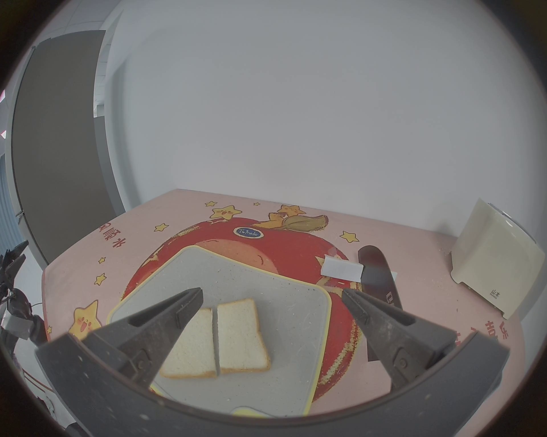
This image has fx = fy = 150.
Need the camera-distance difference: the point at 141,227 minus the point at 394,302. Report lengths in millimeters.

Approximately 196mm.

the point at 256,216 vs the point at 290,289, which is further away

The point at 256,216.

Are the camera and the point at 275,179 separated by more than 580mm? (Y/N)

N.

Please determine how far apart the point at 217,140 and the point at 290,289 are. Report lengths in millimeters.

Approximately 446mm.

